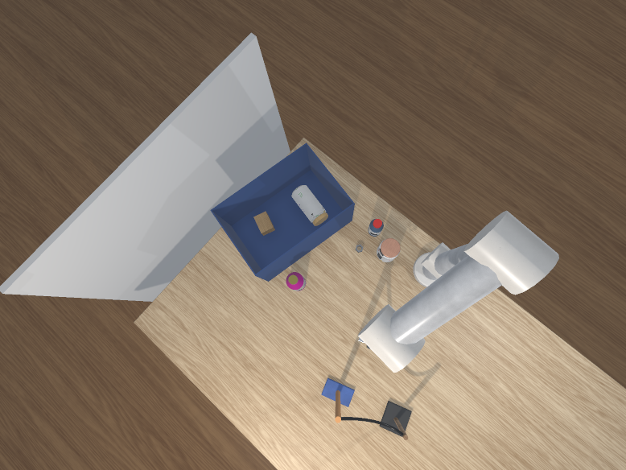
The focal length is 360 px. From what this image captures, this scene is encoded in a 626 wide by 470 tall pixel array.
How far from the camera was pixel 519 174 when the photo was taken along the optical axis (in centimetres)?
197.3

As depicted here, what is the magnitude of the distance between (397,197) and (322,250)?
826 millimetres

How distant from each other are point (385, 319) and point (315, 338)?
23.12 inches

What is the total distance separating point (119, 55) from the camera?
2.30 metres

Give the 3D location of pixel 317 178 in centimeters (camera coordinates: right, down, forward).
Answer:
(1.7, -21.7, 139.2)

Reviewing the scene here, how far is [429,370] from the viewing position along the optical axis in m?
1.23

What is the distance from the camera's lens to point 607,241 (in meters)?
1.87

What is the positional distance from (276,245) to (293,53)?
4.719 feet

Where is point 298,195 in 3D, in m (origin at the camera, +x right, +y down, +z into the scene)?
(-0.051, -0.141, 1.314)

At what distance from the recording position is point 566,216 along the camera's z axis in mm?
1910

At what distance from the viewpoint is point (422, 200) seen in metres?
1.98

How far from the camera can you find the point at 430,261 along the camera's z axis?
1.10 meters

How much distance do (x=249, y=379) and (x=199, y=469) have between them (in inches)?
34.98

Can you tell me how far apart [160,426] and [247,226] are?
1207 millimetres

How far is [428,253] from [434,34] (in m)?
1.59

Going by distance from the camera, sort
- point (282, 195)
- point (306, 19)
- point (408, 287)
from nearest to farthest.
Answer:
point (408, 287), point (282, 195), point (306, 19)

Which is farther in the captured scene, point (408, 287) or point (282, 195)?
point (282, 195)

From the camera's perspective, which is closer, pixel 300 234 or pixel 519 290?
pixel 519 290

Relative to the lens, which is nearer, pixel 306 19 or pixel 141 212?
pixel 141 212

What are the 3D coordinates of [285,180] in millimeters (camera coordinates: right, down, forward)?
(-102, -199, 1334)

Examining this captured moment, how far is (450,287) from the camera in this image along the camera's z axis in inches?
25.23

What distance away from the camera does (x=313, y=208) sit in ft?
4.26

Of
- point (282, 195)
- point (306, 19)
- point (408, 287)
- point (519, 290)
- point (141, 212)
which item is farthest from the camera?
point (306, 19)
